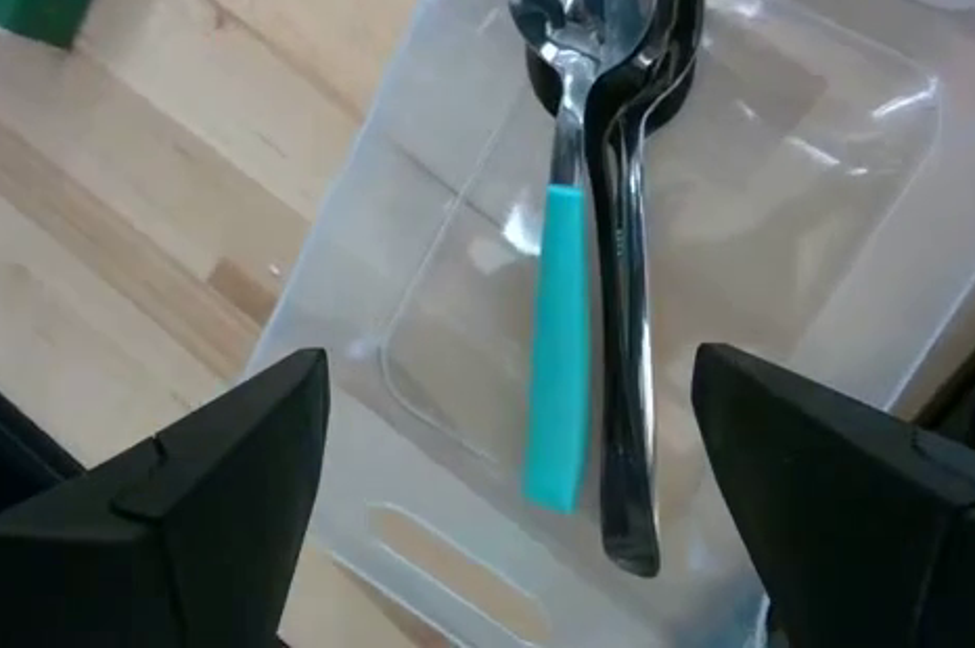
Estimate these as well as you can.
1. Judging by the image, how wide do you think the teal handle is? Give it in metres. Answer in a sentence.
In reality, the teal handle is 0.016 m wide.
